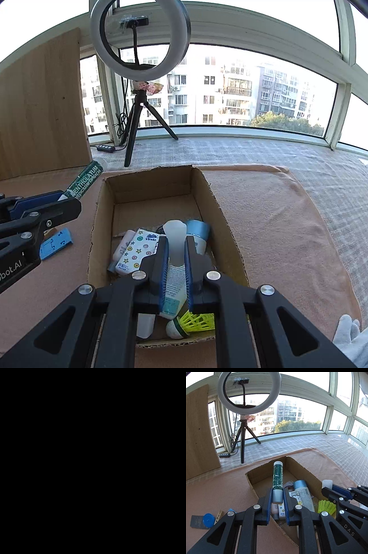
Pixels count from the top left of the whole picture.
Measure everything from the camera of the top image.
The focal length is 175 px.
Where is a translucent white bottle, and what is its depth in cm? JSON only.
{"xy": [174, 240], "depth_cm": 11.4}
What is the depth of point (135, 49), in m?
0.279
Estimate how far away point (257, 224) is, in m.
0.288
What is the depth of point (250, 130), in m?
0.565
